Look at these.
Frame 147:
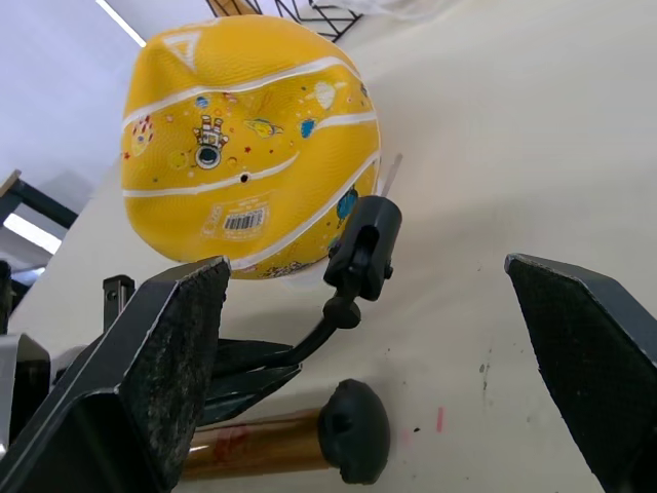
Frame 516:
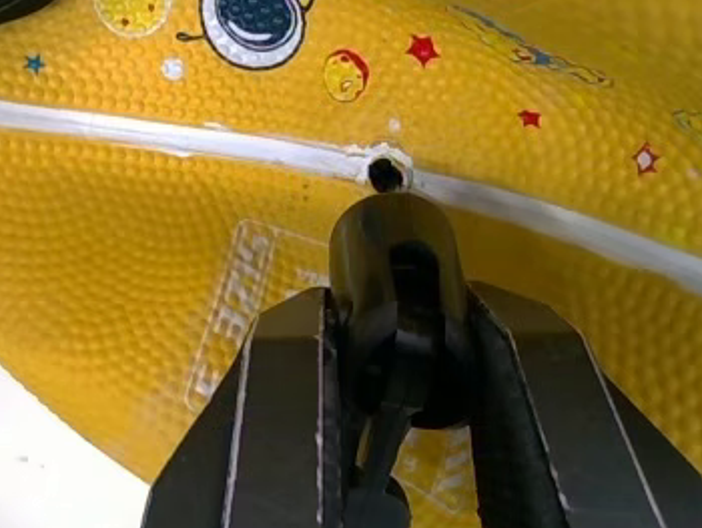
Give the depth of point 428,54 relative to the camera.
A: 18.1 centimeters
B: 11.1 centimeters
B
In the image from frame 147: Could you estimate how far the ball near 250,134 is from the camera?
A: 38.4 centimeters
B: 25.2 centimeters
B
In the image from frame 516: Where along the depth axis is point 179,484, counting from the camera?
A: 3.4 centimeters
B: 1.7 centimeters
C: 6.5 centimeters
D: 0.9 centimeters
C
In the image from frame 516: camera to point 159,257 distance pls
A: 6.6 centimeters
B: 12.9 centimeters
B
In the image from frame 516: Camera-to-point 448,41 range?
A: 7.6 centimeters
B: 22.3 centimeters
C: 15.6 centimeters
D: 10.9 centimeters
D
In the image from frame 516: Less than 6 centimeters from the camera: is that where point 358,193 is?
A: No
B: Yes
A
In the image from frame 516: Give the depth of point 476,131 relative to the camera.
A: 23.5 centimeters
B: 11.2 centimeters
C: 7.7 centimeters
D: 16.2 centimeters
B
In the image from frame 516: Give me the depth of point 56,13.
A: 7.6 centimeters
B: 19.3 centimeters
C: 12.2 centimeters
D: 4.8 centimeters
C
